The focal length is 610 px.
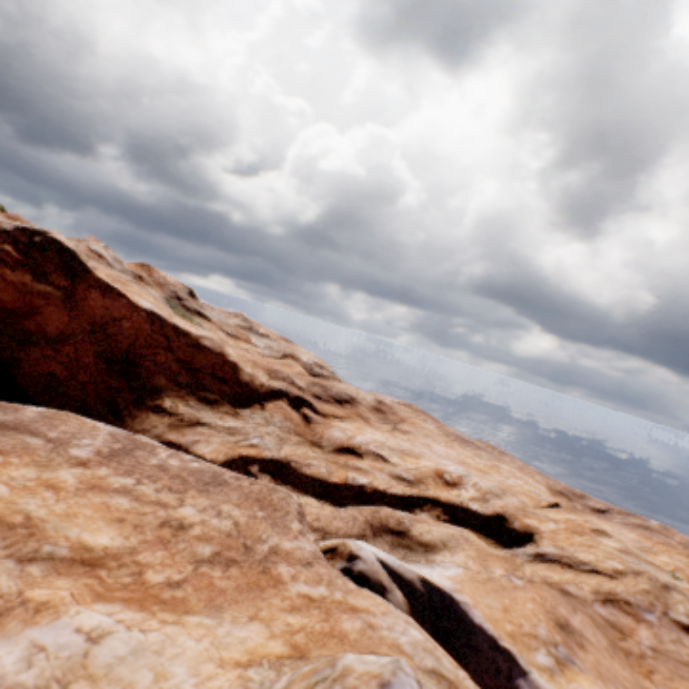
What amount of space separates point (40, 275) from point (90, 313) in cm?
406

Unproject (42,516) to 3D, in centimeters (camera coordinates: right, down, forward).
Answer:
(-882, 506, 1656)

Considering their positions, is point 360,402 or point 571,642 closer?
point 571,642

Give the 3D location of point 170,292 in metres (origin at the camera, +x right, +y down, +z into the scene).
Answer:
(-15.62, -4.42, 53.53)

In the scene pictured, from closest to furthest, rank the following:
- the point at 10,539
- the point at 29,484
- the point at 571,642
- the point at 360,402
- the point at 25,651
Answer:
the point at 25,651 < the point at 10,539 < the point at 29,484 < the point at 571,642 < the point at 360,402

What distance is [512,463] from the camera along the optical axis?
53286mm

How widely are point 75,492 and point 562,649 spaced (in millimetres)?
16458

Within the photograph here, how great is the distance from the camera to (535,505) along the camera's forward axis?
42.4m

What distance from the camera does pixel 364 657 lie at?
1194 centimetres

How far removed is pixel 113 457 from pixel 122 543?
15.9 feet

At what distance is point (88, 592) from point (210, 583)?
3.31 m

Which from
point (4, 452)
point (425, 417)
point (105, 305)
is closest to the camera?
point (4, 452)

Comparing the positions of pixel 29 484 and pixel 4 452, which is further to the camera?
pixel 4 452

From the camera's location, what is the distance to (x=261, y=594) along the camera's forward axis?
16.3 m

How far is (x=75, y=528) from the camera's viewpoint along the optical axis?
1659 centimetres

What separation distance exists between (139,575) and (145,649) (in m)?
2.97

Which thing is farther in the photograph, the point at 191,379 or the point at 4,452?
the point at 191,379

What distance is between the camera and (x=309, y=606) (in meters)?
16.4

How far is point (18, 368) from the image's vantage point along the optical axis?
3337 cm

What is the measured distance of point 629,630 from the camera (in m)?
25.5

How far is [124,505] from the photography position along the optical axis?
60.2 ft

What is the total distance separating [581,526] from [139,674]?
2819 cm

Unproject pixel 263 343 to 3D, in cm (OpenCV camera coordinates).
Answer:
(-790, 18, 5789)
